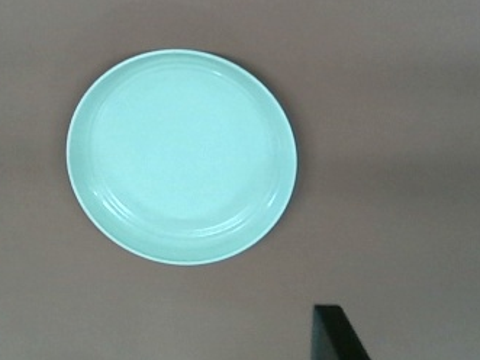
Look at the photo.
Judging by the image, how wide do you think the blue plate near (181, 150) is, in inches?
It's about 7.7 inches across.

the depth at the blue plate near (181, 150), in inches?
Somewhere near 19.6 inches.

